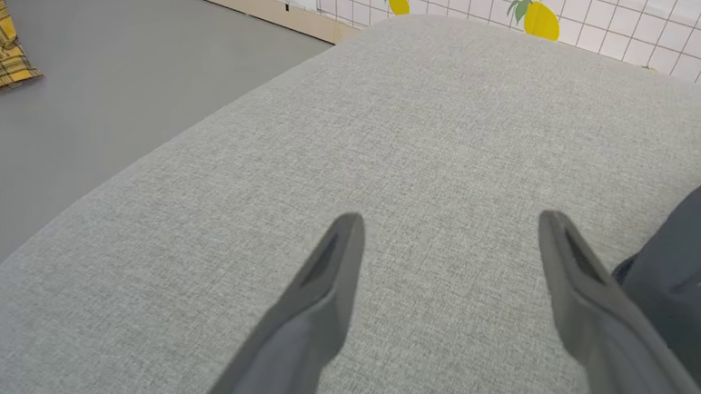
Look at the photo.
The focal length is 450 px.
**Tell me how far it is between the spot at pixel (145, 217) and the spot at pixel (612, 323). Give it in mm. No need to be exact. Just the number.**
239

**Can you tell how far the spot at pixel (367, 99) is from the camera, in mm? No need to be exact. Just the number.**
324

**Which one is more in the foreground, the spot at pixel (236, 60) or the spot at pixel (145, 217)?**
spot at pixel (145, 217)

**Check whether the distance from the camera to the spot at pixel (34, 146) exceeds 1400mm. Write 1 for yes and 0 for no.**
0

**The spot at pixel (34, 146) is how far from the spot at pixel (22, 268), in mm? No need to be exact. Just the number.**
759

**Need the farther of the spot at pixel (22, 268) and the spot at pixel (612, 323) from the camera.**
spot at pixel (22, 268)

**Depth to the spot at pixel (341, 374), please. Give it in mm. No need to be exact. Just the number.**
181

